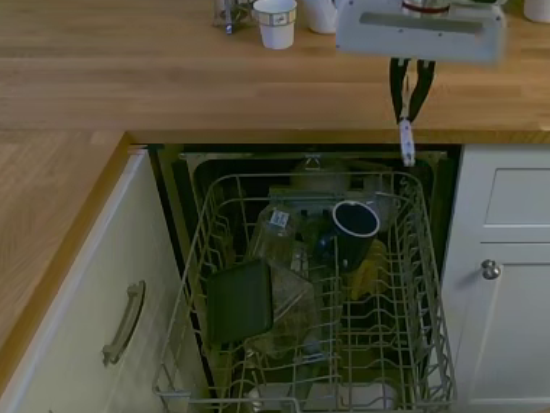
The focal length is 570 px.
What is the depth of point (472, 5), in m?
0.636
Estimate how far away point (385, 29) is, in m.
0.669
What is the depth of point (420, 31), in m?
0.668
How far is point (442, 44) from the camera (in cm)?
67.7
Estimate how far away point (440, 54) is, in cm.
68.6
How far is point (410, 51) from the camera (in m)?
0.686
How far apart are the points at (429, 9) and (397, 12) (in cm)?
3.9
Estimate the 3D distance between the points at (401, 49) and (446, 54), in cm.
5.4
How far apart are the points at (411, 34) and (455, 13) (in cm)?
5.4
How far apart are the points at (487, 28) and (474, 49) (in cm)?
2.9
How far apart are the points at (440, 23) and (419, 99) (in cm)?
10.5
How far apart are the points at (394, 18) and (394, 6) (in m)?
0.015
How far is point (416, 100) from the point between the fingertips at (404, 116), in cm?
3.5
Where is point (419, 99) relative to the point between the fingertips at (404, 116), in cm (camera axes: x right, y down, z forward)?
1.5, -1.9, -3.0
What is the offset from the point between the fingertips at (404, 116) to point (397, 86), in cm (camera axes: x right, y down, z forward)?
-1.4, -3.3, -4.1
